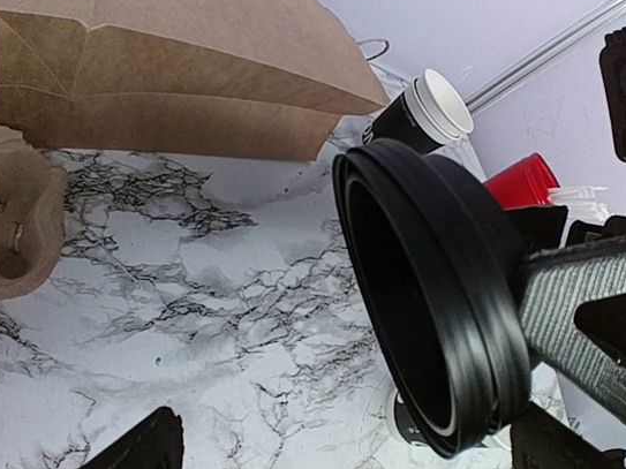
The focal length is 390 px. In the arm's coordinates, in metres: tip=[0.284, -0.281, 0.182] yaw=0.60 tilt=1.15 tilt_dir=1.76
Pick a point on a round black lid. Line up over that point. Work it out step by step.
Round black lid: at (428, 292)
Going straight down, the gripper lands at: (345, 431)
Gap right in the picture ≈ -0.017 m, ignoring height (the point only appears right of the landing spot because of the viewpoint)
Gap up in the picture ≈ 0.021 m
Picture right, in the arm's axes = (cos(yaw), sin(yaw)) = (cos(0.60), sin(0.60)) = (0.825, 0.565)
Picture up, in the arm's axes = (-sin(yaw), cos(yaw)) = (-0.565, 0.825)
Move = gap right × picture right + gap up × picture up = -0.017 × (0.825, 0.565) + 0.021 × (-0.565, 0.825) = (-0.026, 0.008) m
New position = tip + move = (0.284, -0.281) + (-0.026, 0.008) = (0.258, -0.273) m
Distance to move = √((-0.026)² + 0.008²) = 0.027 m
Lined up already (within 0.02 m)? 0.027 ≥ 0.02, so no
